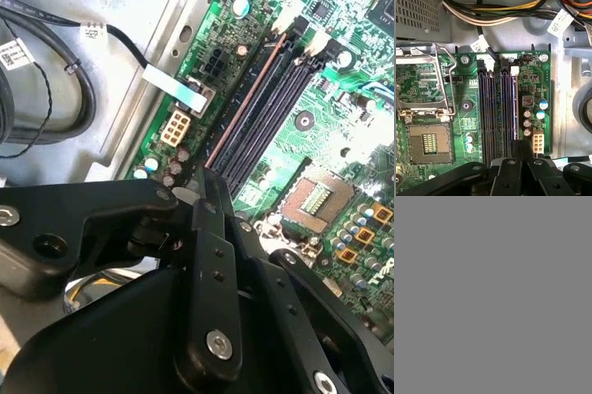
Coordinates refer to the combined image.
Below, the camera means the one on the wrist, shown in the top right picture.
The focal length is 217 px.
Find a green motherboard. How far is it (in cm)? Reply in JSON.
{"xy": [466, 117], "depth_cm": 20.7}
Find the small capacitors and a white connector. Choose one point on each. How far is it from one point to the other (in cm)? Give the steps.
Small capacitors: at (527, 122), depth ≈ 19.7 cm
White connector: at (538, 143), depth ≈ 20.3 cm
Offset across the image ≈ 2.3 cm
Depth offset = 20.3 − 19.7 = 0.6 cm
Distance = √(offset across the image² + depth offset²) = √(2.3² + 0.6²) = 2.4 cm
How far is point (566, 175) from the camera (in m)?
0.11
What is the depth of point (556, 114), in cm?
22.1
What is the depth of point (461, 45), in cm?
20.2
